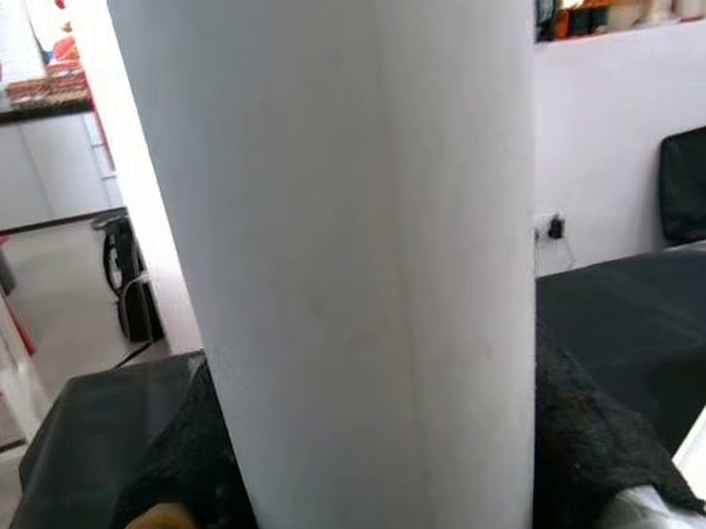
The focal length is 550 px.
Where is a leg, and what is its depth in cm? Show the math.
Position in the image: (343, 272)
Edges: (192, 304), (533, 304)
Apparent size = 533 - 192 = 341 px
Real size: about 3.8 cm
Distance = focal length * real size / apparent size = 550 * 3.8 / 341 = 6.1 cm
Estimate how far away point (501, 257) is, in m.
0.06
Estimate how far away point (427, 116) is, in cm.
5.2
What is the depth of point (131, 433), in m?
0.36
